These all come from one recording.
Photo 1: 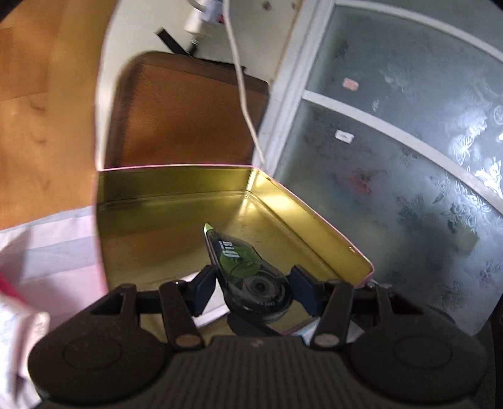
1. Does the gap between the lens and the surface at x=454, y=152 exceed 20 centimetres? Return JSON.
{"estimate": true}
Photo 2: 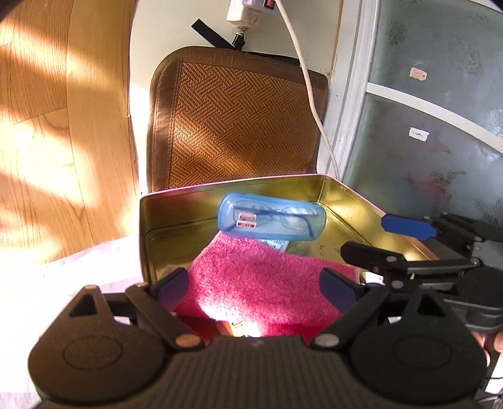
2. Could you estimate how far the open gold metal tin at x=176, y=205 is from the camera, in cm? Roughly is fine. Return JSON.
{"estimate_cm": 30}
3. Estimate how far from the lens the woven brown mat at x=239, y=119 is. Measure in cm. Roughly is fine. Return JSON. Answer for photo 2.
{"estimate_cm": 35}
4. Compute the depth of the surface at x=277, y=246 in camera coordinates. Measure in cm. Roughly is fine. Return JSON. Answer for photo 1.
{"estimate_cm": 39}
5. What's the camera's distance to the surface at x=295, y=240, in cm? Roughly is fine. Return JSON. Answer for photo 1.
{"estimate_cm": 41}
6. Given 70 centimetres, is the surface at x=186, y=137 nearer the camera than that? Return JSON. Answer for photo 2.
{"estimate": true}
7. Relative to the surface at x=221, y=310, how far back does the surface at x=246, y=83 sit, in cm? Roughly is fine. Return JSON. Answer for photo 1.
{"estimate_cm": 23}
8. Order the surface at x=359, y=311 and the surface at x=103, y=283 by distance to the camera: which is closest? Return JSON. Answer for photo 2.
{"estimate": "surface at x=359, y=311"}
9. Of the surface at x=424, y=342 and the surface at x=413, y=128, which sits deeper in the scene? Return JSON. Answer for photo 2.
{"estimate": "surface at x=413, y=128"}
